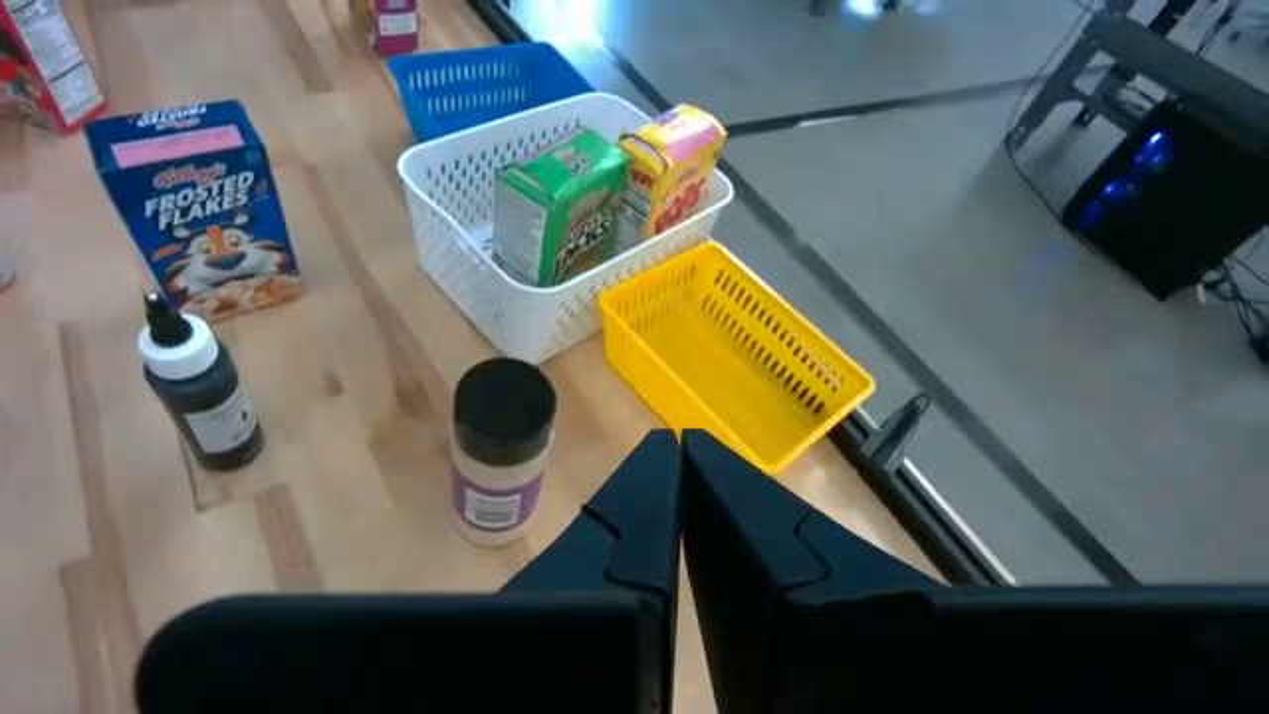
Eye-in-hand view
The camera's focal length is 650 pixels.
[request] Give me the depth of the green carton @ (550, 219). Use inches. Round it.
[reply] 14in
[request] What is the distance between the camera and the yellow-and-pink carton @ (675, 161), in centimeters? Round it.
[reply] 38cm
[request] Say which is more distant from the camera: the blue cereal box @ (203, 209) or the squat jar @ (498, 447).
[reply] the blue cereal box
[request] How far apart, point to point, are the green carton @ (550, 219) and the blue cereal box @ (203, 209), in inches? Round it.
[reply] 7in
